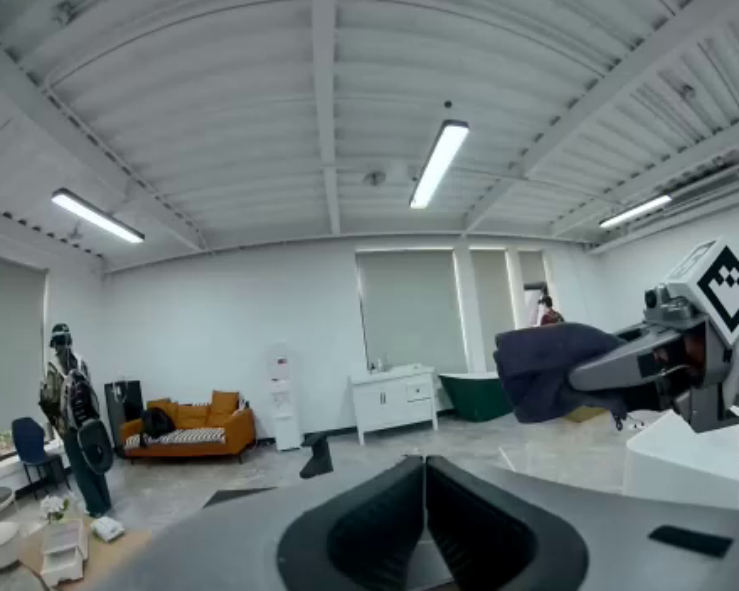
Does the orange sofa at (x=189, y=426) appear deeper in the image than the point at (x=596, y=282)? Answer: no
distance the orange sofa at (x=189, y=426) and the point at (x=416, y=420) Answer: about 2.85 meters
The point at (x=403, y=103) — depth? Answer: about 1.64 meters
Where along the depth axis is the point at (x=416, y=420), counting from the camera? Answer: about 2.75 meters
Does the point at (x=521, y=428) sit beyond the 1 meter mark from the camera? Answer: yes
